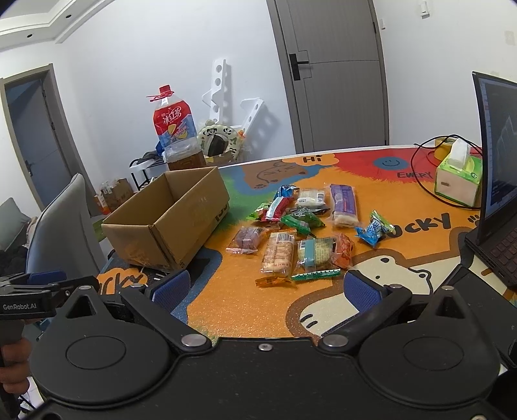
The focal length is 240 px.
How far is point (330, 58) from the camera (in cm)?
161.5
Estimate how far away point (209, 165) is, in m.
1.89
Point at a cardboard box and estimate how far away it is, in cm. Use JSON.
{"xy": [160, 228], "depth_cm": 31.5}
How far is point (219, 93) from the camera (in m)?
1.78
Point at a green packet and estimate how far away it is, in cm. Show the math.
Location: (323, 273)
Edge pixels: (290, 277), (340, 272)
Apparent span = √((340 - 290)² + (277 - 272)²) = 50 px
Real span ≈ 6.6 cm
Depth = focal length · real span / apparent span = 240 · 6.6 / 50 = 31.7 cm
